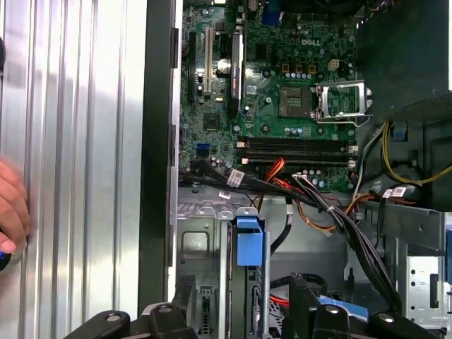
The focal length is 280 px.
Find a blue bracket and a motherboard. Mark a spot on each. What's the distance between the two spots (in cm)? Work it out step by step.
Blue bracket: pixel (250, 236), depth ~ 22.8 cm
Motherboard: pixel (297, 52), depth ~ 37.1 cm
Offset across the image ~ 22.5 cm
Depth offset = 37.1 - 22.8 = 14.3 cm
Straight-line distance = sqrt(offset across the image**2 + depth offset**2) = sqrt(22.5**2 + 14.3**2) = 26.7 cm
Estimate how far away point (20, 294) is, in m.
0.365
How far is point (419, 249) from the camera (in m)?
0.262
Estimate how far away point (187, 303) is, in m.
0.119
